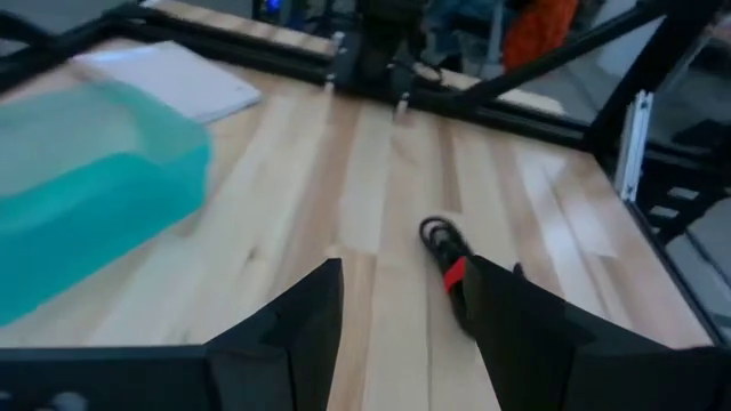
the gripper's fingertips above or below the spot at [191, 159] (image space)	below
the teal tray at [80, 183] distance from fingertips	32.3 cm
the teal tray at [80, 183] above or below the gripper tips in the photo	above
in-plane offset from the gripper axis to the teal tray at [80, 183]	left by 25.3 cm / down by 2.9 cm
